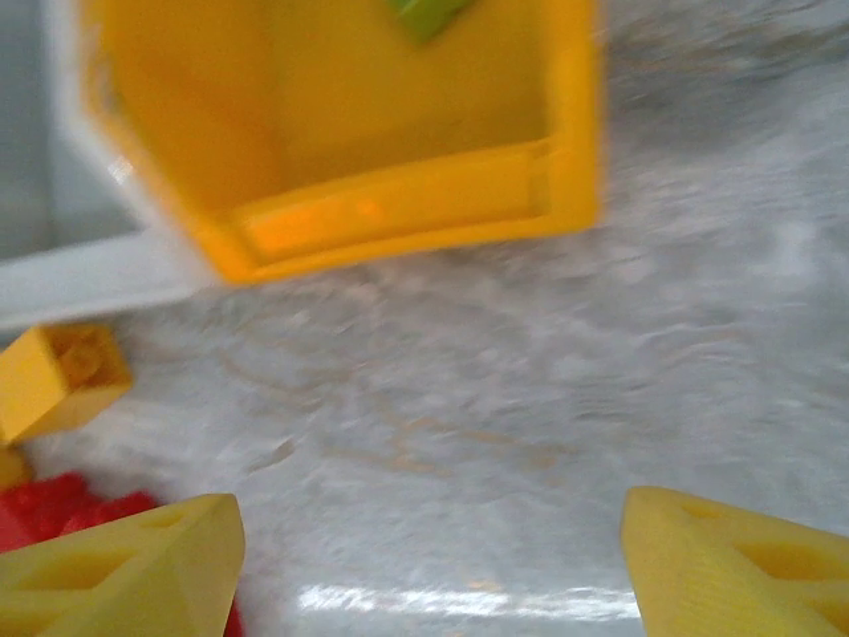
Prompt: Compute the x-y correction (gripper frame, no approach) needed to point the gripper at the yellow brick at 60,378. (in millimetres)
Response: 139 mm left; 32 mm down

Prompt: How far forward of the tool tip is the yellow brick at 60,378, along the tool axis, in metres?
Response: 0.098 m

